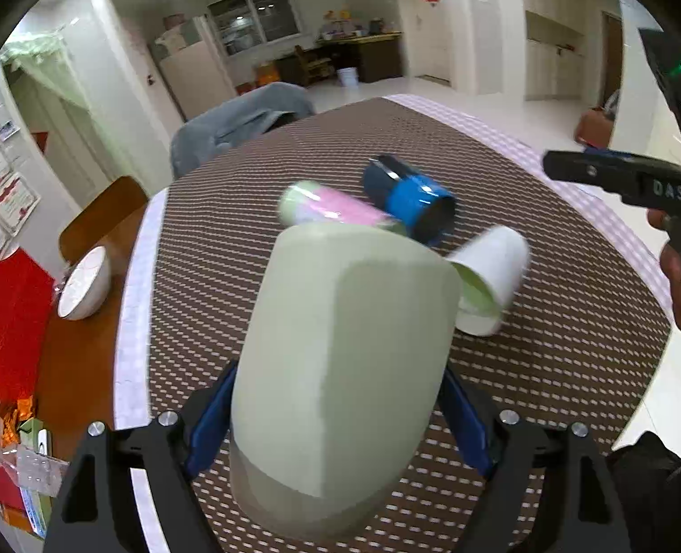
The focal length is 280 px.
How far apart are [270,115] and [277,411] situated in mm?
911

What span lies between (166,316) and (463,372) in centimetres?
35.0

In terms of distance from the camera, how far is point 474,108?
2169mm

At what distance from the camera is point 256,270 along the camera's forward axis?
1.051 feet

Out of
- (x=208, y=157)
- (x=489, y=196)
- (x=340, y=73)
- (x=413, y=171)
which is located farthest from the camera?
(x=340, y=73)

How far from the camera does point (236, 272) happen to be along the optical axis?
1.069 ft

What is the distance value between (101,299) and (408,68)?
169.80 inches

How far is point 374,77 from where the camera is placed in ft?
10.201

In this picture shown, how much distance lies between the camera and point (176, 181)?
0.581m

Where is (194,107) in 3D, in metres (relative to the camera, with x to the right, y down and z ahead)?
(-1.870, -2.216, 2.697)

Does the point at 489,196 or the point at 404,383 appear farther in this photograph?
the point at 489,196

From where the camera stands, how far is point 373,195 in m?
0.308

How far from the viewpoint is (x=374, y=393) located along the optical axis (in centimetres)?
7.0

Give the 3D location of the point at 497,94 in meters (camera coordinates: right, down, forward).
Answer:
(1.927, -2.269, 2.431)

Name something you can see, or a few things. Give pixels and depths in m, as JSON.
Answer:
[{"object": "dotted brown tablecloth", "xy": [558, 346], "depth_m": 0.190}, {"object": "pale green cup", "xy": [339, 359], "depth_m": 0.070}]

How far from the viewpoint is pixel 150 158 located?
168.8cm

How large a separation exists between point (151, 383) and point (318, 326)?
303 mm

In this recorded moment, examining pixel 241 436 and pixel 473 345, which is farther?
pixel 473 345
